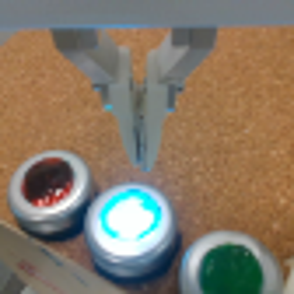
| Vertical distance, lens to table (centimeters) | 28.0 |
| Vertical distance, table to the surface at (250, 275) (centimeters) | 4.1 |
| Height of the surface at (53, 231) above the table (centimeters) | 2.0 |
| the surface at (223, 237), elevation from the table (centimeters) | 3.5 |
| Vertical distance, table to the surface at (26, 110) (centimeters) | 0.0 |
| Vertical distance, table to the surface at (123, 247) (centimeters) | 4.2 |
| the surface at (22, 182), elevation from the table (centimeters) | 4.0 |
